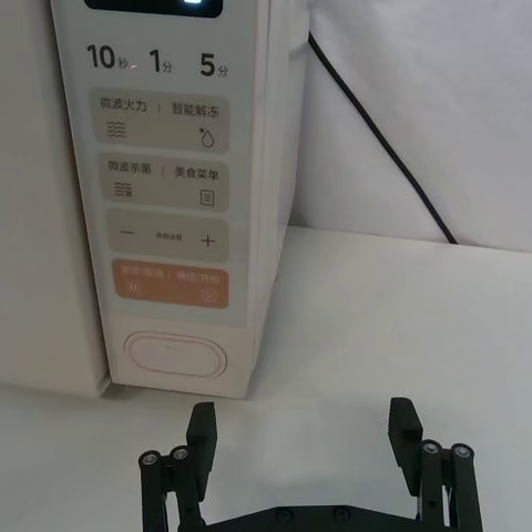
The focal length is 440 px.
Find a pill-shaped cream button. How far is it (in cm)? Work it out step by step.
Position in the image: (174, 355)
Opposite edges: (126, 350), (226, 360)
Size in the image = sqrt((226 - 126)^2 + (360 - 350)^2) = 100 px
Actual size ≈ 5.6 cm
Depth = focal length * actual size / size in the image = 440 * 5.6 / 100 = 24.6 cm
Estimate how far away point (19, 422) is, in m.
0.246
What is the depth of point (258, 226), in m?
0.201
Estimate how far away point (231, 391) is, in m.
0.254
